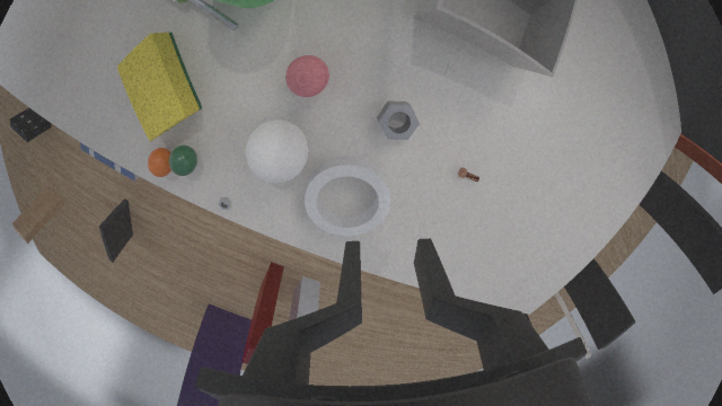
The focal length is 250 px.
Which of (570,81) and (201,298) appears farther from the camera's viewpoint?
(201,298)

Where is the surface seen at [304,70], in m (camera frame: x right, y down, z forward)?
(-0.051, -0.118, 0.197)

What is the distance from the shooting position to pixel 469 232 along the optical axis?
37.4cm

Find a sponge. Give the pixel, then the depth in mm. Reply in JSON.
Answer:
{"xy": [158, 85], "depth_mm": 185}

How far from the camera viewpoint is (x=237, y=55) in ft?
0.706

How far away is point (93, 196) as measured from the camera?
4.058 ft

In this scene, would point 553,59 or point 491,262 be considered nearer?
point 553,59

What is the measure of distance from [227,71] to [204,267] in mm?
1941

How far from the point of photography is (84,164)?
41.98 inches

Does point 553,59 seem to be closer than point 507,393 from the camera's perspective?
No

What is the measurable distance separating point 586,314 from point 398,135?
239.3cm

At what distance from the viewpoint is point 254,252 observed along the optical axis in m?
1.579

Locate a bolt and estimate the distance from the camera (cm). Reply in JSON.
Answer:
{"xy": [467, 174], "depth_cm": 30.2}

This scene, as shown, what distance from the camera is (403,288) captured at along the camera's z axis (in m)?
1.860

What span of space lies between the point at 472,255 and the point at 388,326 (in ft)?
7.026

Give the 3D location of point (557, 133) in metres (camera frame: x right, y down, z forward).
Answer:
(0.287, -0.101, 0.276)

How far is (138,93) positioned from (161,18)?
0.096 metres

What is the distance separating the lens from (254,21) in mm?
196

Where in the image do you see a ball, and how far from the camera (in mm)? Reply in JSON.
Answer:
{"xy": [276, 151], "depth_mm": 219}

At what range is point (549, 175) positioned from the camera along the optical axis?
31.6cm

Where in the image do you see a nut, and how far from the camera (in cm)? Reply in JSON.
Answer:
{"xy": [402, 130], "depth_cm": 26.4}
